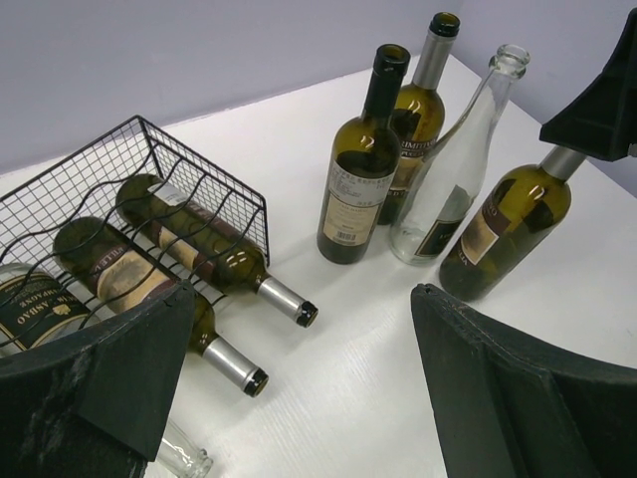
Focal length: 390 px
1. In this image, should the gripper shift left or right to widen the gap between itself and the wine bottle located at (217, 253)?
right
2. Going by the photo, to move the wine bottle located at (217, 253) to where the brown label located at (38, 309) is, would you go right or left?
left
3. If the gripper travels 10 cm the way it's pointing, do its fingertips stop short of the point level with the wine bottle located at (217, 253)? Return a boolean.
True
